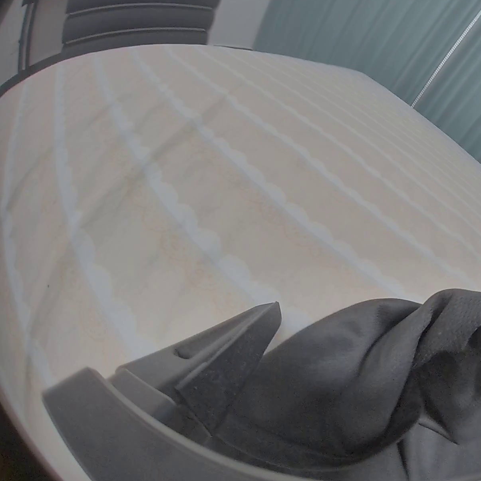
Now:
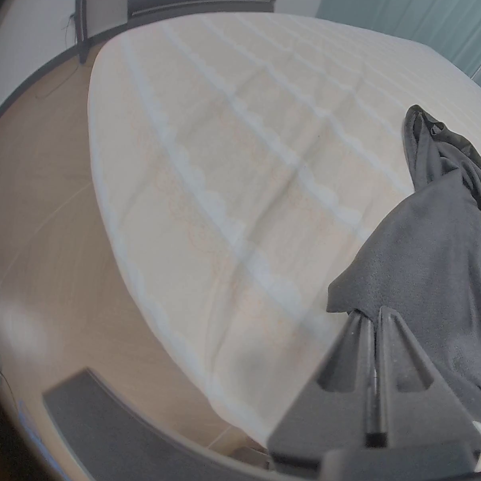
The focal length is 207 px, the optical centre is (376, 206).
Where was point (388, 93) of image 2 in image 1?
[237, 143]
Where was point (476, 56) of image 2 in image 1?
[417, 80]
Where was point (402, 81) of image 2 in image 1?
[284, 117]
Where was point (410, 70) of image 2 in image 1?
[311, 99]
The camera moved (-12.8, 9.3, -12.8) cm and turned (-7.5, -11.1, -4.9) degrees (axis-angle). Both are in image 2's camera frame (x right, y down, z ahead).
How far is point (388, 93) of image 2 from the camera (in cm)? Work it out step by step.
Same point in image 1: (237, 143)
Lens distortion: too large to triangulate
Depth by eye ≈ 33.8 cm
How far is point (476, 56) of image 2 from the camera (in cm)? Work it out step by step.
Same point in image 1: (417, 80)
Lens distortion: too large to triangulate
Depth by eye ≈ 116.4 cm
